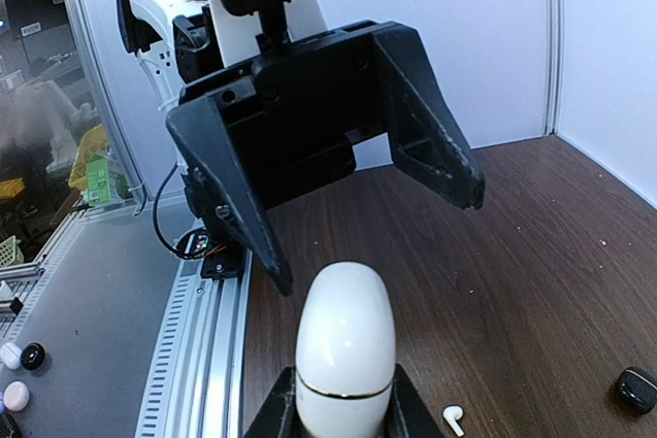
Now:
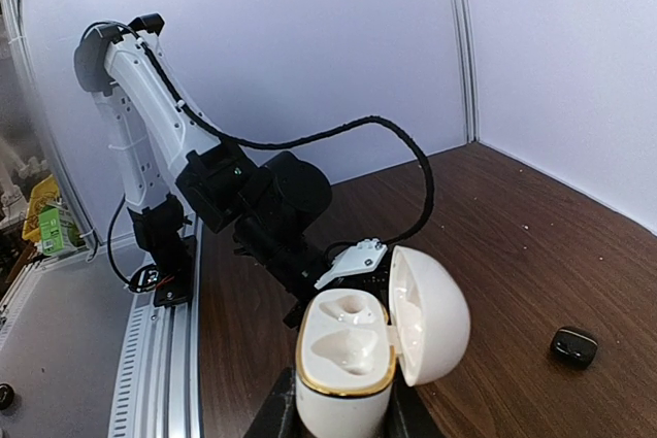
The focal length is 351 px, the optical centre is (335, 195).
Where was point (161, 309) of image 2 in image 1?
[208, 282]
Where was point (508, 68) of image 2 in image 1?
[601, 63]
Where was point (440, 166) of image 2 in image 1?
[518, 157]
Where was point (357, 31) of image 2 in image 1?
[445, 0]
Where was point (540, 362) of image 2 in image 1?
[602, 400]
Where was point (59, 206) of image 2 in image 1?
[108, 156]
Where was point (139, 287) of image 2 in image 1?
[186, 254]
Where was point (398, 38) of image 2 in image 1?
[487, 13]
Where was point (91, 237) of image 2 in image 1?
[140, 191]
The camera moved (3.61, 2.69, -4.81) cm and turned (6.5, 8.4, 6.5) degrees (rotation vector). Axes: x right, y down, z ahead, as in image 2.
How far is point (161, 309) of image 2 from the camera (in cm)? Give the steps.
Match in image 1: (208, 282)
Lens distortion: too large to triangulate
Depth by eye ≈ 49.0 cm
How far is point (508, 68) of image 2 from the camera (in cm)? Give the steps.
Match in image 1: (601, 63)
Lens distortion: too large to triangulate
Depth by eye ≈ 69.4 cm
